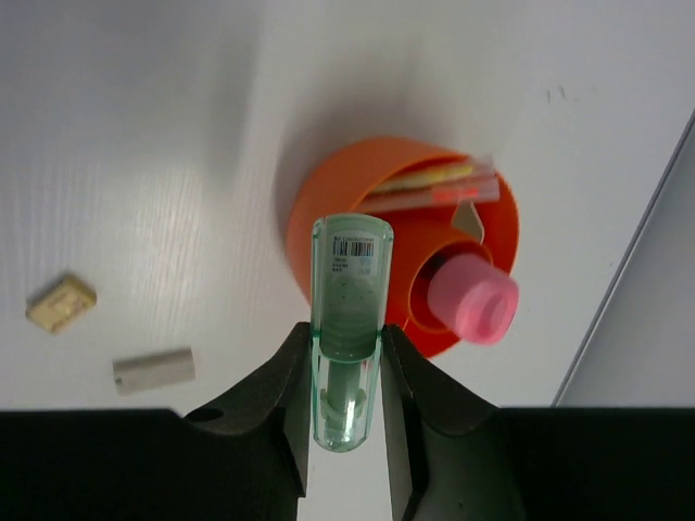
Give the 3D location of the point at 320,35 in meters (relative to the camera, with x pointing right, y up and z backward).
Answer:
(-0.022, 0.149, -0.275)

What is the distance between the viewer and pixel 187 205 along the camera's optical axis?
282mm

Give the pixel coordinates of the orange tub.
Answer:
(326, 206)

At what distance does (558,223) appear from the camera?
453 mm

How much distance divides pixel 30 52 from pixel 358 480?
1.575 feet

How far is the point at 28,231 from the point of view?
0.816 ft

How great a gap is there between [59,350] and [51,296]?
0.045 meters

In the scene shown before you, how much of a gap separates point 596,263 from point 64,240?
1.754 ft

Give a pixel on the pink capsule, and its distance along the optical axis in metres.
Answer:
(471, 303), 0.218 metres

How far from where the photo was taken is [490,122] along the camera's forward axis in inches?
14.22

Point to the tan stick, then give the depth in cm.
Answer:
[153,369], 31.1 cm

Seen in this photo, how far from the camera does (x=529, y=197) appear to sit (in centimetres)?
41.9

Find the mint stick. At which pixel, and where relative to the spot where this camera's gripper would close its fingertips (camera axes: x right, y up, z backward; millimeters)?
[350,314], offset (1, 7, 17)

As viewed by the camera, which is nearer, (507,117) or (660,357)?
(507,117)

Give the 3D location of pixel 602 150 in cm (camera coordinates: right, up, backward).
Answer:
(25.5, 11.9, -43.7)

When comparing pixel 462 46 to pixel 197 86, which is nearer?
pixel 197 86

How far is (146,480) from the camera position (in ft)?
0.107

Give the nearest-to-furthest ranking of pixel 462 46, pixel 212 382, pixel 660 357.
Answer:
pixel 462 46, pixel 212 382, pixel 660 357

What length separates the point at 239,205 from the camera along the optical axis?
0.298m

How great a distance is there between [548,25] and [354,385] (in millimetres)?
353

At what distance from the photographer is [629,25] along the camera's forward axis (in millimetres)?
385
